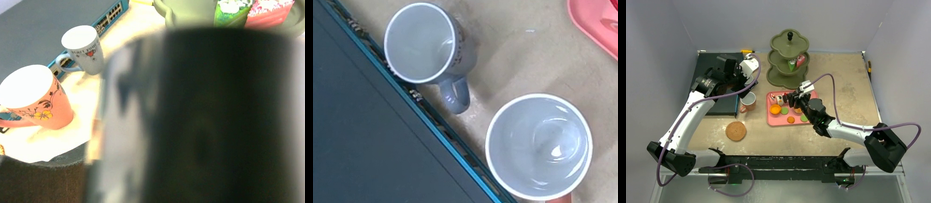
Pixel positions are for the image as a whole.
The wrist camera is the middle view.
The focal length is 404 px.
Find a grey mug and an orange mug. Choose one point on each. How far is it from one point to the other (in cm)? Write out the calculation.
Grey mug: pixel (422, 43), depth ≈ 35.3 cm
Orange mug: pixel (539, 148), depth ≈ 34.7 cm
Offset across the image ≈ 13.6 cm
Depth offset = 35.3 − 34.7 = 0.6 cm
Distance = √(offset across the image² + depth offset²) = √(13.6² + 0.6²) = 13.6 cm
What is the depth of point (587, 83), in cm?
38.7
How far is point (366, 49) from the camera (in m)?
0.417
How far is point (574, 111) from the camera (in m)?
0.296
